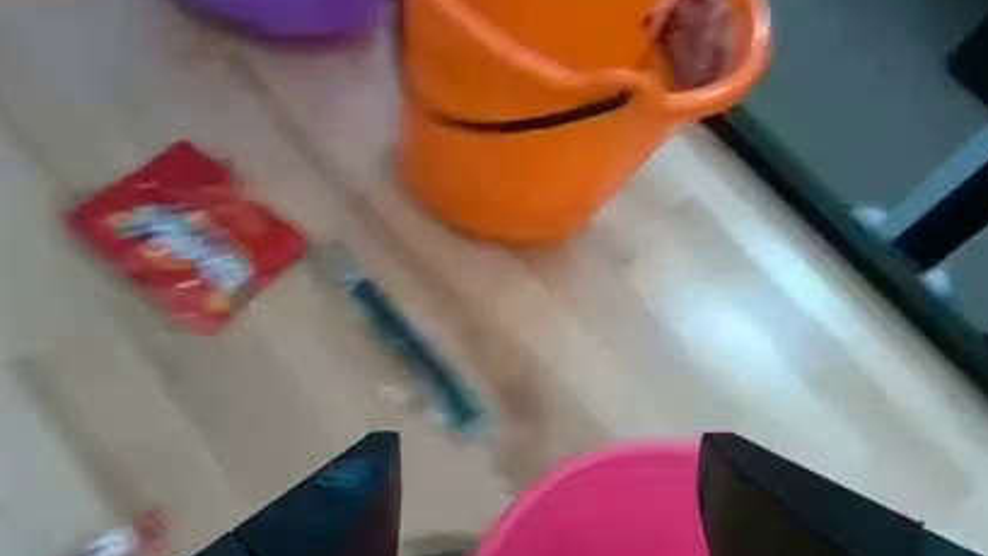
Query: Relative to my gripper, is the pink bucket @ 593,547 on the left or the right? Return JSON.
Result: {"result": "right"}
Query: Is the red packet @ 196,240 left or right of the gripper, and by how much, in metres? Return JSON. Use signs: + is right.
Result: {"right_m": -0.146}
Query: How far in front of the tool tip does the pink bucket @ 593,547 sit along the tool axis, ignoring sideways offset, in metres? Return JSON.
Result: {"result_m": 0.136}
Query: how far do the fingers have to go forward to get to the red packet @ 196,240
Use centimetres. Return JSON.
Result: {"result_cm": 25.1}
